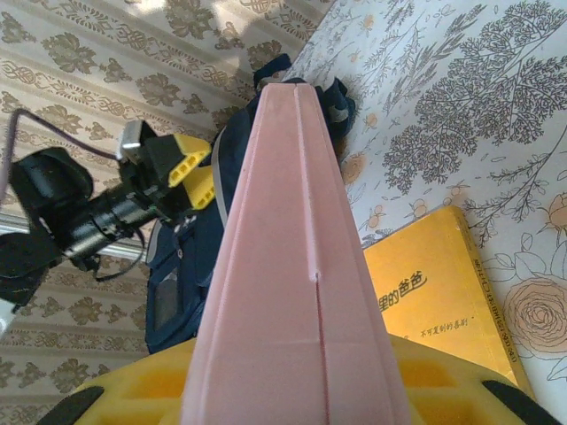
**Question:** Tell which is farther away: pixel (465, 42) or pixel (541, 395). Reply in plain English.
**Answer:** It's pixel (465, 42).

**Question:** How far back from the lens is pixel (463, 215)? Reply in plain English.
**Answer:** It's roughly 22.8 centimetres from the lens.

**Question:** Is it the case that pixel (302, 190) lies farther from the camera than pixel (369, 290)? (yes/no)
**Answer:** Yes

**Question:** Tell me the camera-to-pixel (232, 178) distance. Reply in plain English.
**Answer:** Close to 38.7 centimetres.

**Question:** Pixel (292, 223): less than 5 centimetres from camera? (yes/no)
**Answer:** No

